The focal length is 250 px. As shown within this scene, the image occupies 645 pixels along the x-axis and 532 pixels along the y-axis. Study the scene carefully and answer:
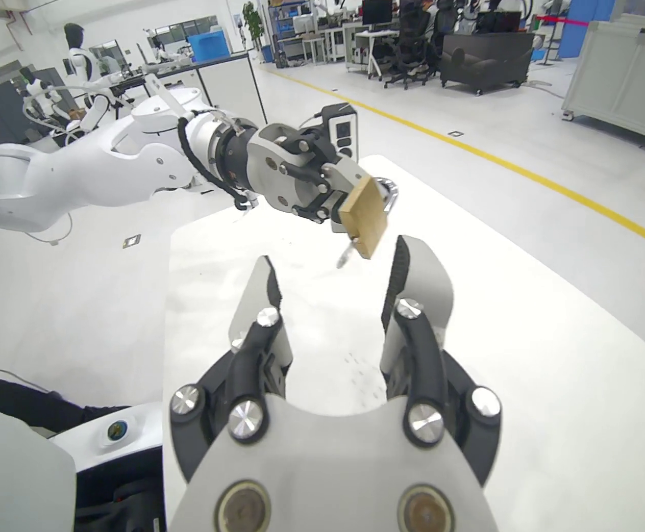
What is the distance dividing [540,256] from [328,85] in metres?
4.778

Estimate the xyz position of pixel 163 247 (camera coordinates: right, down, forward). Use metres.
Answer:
(-1.169, -0.139, 1.790)

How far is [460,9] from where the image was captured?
3107mm

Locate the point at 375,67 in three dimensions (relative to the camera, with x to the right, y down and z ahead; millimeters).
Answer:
(987, -3647, 4170)

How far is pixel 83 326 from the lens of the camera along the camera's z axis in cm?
140.7

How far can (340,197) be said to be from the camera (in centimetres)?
19.8

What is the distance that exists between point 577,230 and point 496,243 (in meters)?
1.475

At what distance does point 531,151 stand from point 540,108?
1266 mm

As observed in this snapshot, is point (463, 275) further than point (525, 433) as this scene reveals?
Yes

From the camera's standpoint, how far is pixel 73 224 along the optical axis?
7.696 ft

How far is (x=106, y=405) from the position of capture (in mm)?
1075

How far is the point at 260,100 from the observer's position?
6.718 feet

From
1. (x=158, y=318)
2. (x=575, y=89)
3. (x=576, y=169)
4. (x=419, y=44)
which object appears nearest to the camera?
(x=158, y=318)

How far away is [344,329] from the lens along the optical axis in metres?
0.351

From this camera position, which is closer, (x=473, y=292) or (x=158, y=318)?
(x=473, y=292)

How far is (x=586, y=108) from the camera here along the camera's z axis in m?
2.028

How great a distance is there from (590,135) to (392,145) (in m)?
1.817

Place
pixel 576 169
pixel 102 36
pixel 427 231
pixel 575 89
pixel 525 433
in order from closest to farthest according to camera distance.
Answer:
pixel 525 433, pixel 427 231, pixel 576 169, pixel 575 89, pixel 102 36

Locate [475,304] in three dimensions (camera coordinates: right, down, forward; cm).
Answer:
(22.0, 5.6, 33.8)

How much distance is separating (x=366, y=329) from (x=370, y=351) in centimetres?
3.1

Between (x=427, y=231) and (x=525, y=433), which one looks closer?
(x=525, y=433)

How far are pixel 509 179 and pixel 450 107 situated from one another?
180.6 cm

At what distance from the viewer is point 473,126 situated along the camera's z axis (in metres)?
2.380
